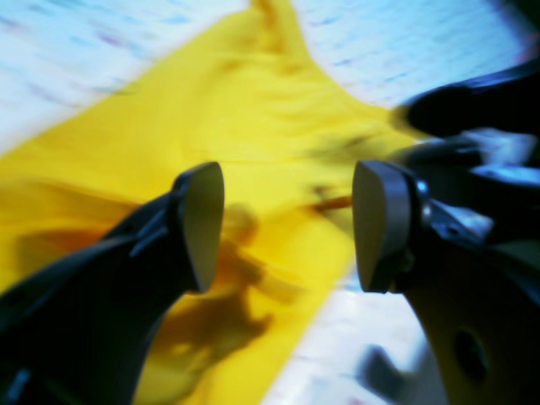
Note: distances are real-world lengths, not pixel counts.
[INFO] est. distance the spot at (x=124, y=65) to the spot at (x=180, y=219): 0.228 meters
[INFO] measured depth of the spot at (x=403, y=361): 0.252 meters
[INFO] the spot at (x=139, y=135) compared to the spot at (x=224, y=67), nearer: the spot at (x=139, y=135)
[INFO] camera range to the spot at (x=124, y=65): 0.258 meters
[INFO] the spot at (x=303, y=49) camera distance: 0.319 meters
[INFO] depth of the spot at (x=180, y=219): 0.084 meters
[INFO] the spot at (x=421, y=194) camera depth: 0.078 meters
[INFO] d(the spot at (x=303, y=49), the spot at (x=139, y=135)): 0.191 meters
